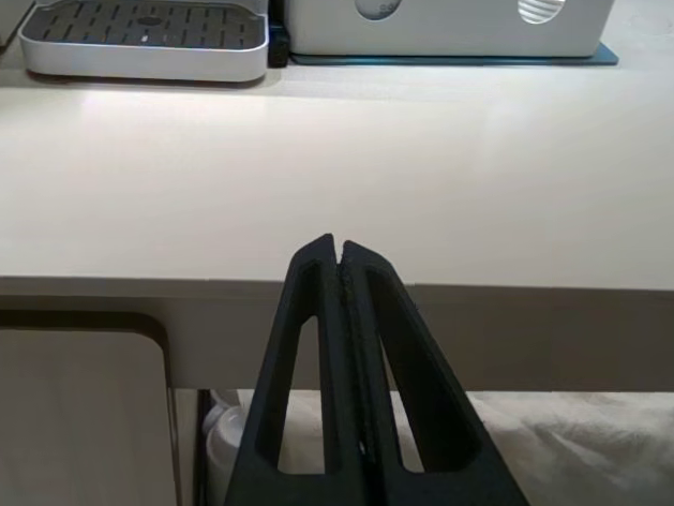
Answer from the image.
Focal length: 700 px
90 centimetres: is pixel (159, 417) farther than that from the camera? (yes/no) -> No.
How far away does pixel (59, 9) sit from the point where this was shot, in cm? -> 56.2 centimetres.
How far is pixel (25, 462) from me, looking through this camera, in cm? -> 45.6 centimetres.
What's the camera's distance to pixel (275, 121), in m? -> 0.513 metres.
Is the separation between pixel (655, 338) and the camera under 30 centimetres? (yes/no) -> No.
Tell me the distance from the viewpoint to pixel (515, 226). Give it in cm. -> 44.4 centimetres.
